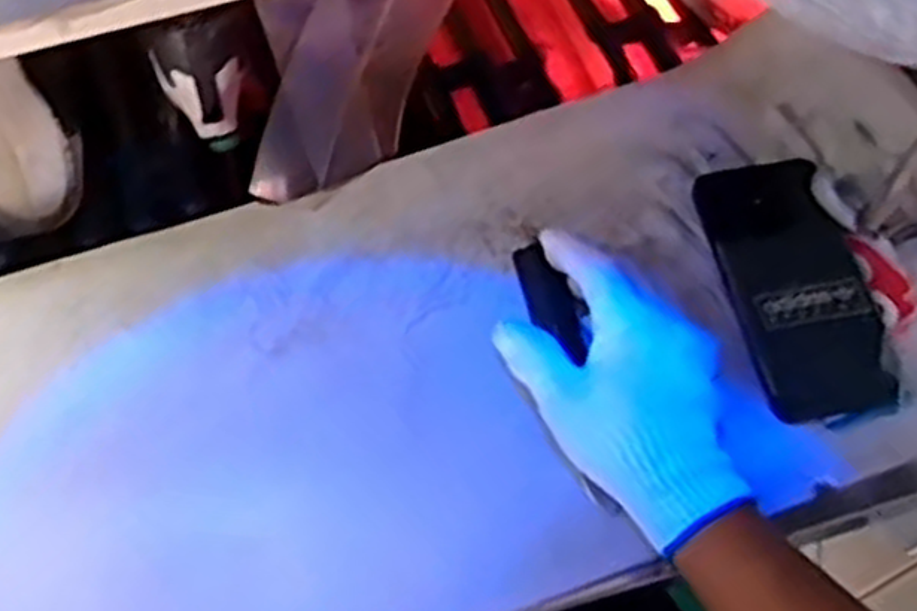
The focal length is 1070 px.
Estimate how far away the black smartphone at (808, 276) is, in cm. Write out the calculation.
Opposite edges: (753, 165), (847, 419)
True span across the view ≈ 16.5 cm
Span in the image = √((847 - 753)² + (419 - 165)²) = 271 px
Distance = focal length · true span / span in the image = 1070 · 16.5 / 271 = 65.1 cm
